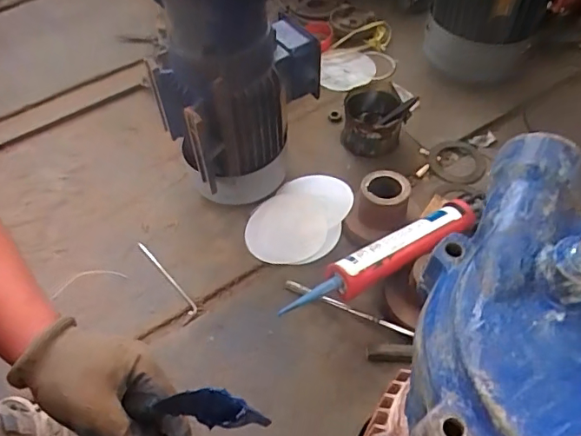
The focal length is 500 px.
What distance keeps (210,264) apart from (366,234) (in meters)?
0.246

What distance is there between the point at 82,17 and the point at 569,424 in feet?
4.551

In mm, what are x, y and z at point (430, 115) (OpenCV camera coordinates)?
(253, -186, 927)

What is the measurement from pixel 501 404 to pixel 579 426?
0.032m

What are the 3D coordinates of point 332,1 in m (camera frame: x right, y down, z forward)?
(0.090, -0.471, 1.096)

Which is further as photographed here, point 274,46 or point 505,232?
point 274,46

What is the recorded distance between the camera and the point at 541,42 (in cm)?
90.8

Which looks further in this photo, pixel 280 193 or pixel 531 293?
pixel 280 193

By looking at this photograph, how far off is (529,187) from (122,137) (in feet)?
2.763

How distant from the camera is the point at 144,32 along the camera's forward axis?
3.714 ft

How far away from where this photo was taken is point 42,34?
4.198 feet

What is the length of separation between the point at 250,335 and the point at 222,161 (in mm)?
254

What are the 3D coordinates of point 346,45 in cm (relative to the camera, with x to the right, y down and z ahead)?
(11.8, -36.8, 107.8)

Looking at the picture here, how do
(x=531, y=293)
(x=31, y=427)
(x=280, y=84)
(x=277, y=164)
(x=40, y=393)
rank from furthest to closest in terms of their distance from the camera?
(x=277, y=164), (x=280, y=84), (x=31, y=427), (x=40, y=393), (x=531, y=293)

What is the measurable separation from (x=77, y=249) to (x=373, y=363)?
1.611 feet

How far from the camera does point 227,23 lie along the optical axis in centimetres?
57.8

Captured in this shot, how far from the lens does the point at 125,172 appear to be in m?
0.908

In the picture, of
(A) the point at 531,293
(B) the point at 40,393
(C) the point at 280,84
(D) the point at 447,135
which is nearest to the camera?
(A) the point at 531,293

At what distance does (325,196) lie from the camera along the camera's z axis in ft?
2.727

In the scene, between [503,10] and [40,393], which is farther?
[503,10]

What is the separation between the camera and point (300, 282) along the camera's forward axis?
0.749 m

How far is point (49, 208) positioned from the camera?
86.0cm

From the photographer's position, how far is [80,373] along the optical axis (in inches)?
15.22
